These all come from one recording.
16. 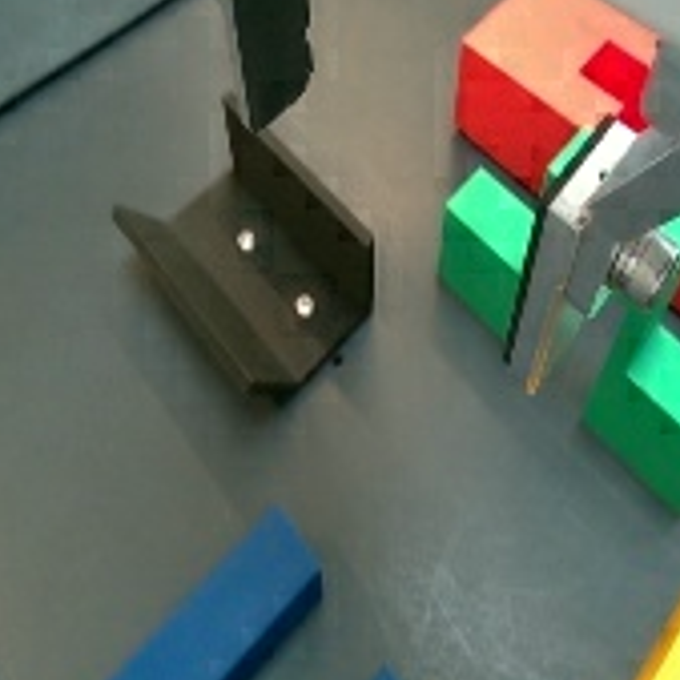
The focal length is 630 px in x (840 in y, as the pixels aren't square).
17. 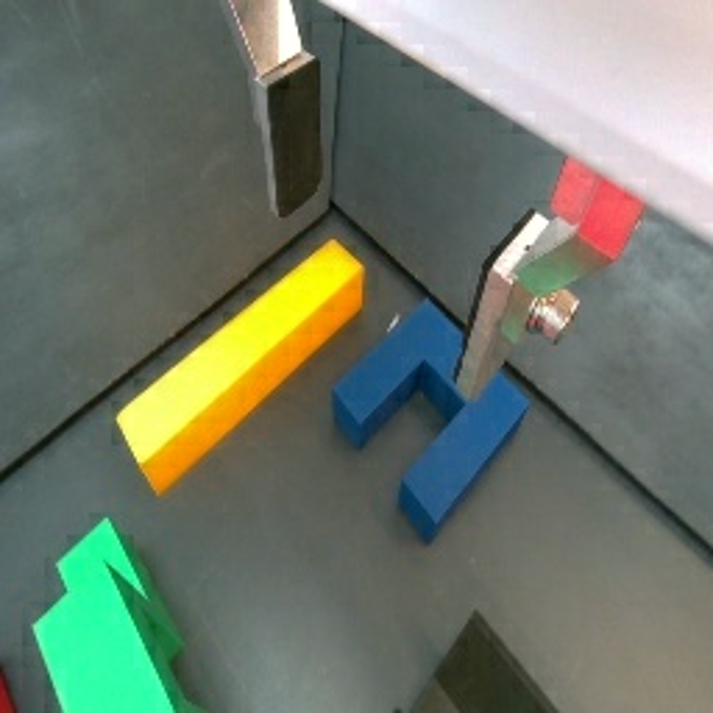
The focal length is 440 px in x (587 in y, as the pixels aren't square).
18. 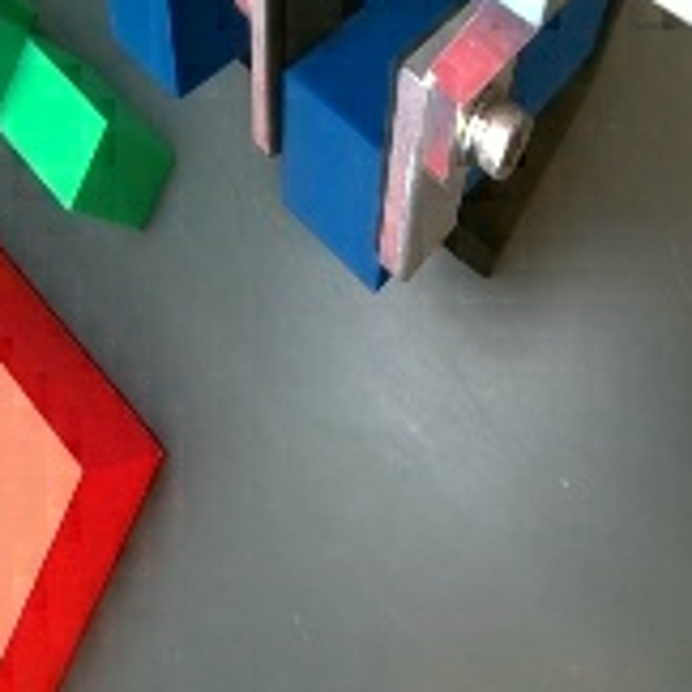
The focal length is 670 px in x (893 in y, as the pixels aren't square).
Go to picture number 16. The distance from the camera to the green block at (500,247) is 31.8 centimetres.
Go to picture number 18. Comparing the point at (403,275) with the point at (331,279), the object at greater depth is the point at (331,279).
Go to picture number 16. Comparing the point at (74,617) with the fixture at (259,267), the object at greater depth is the fixture at (259,267).
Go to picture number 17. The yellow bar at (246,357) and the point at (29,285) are 15.7 centimetres apart.
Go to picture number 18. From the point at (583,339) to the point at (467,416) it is 4.3 centimetres.
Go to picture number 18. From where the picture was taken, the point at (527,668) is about 23.4 centimetres away.
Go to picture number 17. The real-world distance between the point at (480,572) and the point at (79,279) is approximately 32.3 centimetres.
